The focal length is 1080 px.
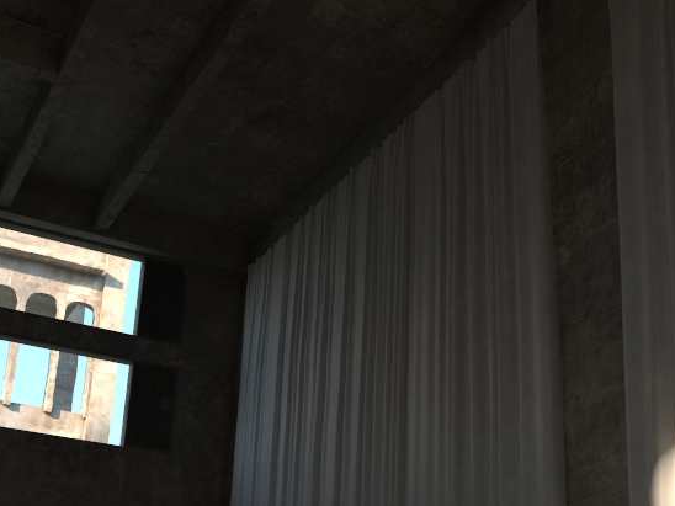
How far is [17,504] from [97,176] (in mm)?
4926

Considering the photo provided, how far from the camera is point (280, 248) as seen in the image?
651 inches

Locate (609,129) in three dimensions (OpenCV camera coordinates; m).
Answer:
(2.49, -1.12, 9.94)

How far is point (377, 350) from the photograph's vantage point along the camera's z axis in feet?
41.6

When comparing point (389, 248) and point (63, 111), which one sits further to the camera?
point (63, 111)

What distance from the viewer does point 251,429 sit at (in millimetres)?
15759

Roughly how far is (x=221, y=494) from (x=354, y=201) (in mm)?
5320

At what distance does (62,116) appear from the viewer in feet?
50.1

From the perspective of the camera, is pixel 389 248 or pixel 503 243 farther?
pixel 389 248

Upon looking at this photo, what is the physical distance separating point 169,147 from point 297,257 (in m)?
2.36

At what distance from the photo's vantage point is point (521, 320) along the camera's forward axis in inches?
398

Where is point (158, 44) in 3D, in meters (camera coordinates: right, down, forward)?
(-2.15, -2.48, 13.71)

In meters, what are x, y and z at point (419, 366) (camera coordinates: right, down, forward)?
(0.89, 1.23, 11.71)

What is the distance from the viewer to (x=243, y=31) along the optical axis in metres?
12.5

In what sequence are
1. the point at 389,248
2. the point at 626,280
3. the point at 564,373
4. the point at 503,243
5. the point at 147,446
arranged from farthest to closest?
the point at 147,446
the point at 389,248
the point at 503,243
the point at 564,373
the point at 626,280

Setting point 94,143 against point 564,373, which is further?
point 94,143

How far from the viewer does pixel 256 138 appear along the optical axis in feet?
50.7

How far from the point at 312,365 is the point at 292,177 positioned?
10.8 ft

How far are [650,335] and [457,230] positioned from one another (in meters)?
3.57

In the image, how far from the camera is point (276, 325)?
52.2 feet

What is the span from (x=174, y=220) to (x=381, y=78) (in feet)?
17.0

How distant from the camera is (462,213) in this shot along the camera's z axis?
11727 mm

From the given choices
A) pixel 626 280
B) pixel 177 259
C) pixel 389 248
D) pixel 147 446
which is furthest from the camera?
pixel 177 259
